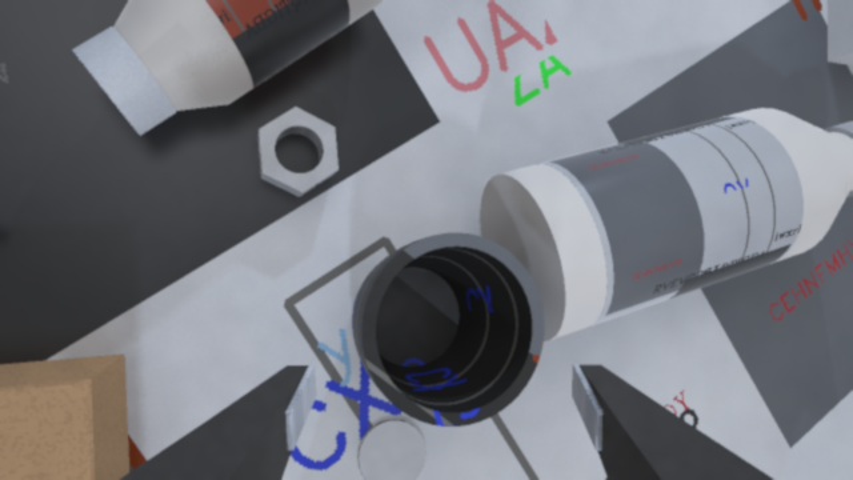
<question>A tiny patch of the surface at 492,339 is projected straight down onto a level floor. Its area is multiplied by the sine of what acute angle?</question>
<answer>7 degrees</answer>
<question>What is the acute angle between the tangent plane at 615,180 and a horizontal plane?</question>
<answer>36 degrees</answer>
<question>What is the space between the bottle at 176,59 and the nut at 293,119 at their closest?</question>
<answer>1.2 cm</answer>
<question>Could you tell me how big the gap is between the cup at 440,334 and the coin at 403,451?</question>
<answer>1.6 cm</answer>
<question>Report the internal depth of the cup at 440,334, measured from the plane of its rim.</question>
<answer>5.0 cm</answer>
